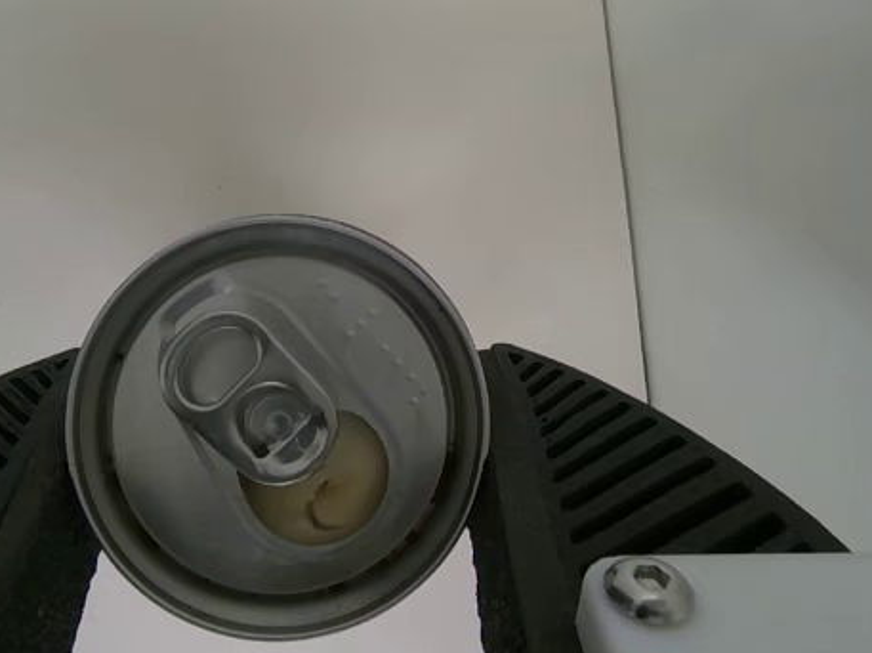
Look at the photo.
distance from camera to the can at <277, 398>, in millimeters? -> 94 millimeters.
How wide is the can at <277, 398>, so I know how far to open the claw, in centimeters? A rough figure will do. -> 5 centimeters.
